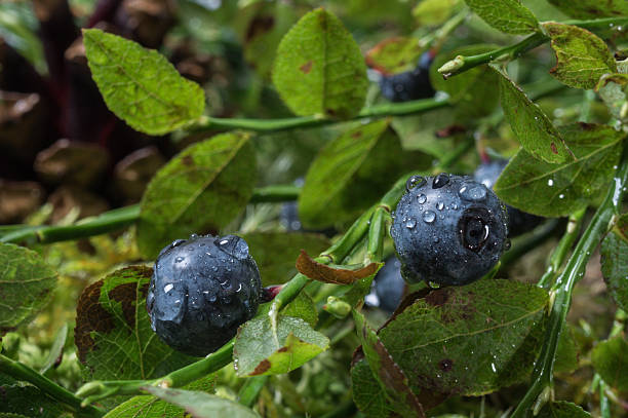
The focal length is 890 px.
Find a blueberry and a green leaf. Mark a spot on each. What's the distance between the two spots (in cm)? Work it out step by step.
Blueberry: at (202, 292), depth ≈ 6.1 cm
Green leaf: at (469, 337), depth ≈ 6.5 cm
Difference across the image ≈ 1.9 cm
Depth difference = 6.5 - 6.1 = 0.4 cm
Total distance = √(difference across the image² + depth difference²) = √(1.9² + 0.4²) = 1.9 cm
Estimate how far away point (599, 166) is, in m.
0.073
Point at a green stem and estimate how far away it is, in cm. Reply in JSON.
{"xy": [317, 119], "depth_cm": 8.6}
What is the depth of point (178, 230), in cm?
8.8
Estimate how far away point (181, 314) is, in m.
0.061
